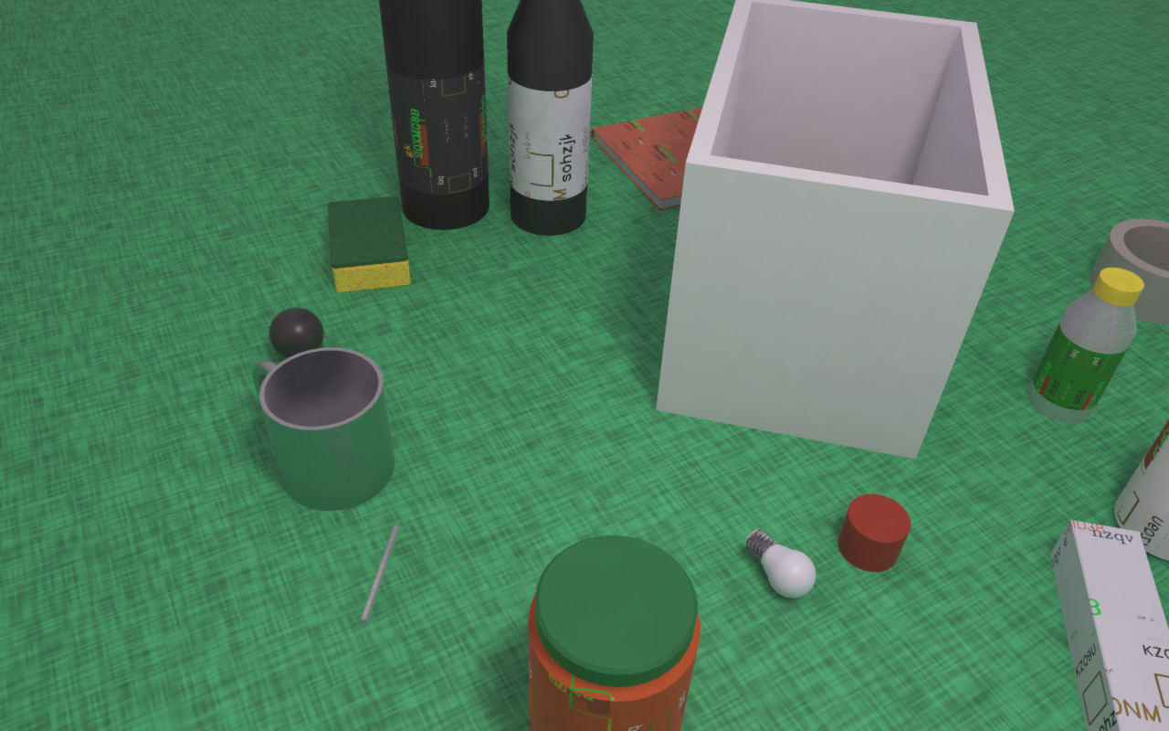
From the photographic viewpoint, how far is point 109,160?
0.994 metres

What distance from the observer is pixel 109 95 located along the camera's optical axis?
1.102m

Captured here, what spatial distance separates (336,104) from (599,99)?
31.2 cm

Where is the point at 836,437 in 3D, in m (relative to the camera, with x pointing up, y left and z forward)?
(-0.055, -0.192, 0.717)

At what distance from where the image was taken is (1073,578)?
0.605 meters

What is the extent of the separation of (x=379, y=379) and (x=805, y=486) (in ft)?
1.033

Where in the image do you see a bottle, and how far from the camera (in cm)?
(1087,348), 70.1 cm

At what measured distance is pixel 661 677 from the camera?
451 mm

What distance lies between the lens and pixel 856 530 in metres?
0.619

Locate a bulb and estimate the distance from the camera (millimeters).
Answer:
[782, 565], 602 millimeters

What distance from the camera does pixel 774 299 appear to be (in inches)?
25.51

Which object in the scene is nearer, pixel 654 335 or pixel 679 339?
pixel 679 339

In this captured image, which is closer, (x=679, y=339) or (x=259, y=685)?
(x=259, y=685)

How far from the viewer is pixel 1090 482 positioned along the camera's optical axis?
70.2cm

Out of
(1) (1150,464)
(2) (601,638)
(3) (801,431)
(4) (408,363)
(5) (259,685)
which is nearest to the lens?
(2) (601,638)

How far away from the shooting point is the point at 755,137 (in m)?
0.882

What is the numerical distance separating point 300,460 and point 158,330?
0.258 meters

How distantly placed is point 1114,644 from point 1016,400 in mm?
254

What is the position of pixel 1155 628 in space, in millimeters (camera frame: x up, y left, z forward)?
(-157, -342, 563)
